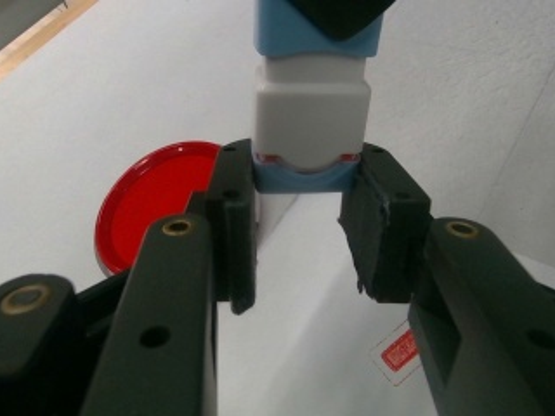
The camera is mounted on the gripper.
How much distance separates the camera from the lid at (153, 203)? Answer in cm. 17.4 centimeters.
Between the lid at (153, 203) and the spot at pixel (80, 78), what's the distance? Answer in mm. 175 millimeters.
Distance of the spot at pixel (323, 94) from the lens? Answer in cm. 9.2 centimeters.
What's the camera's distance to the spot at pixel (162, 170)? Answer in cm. 18.4 centimeters.
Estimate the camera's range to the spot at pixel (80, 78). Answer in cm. 28.5 centimeters.
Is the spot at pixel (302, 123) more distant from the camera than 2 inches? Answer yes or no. Yes.
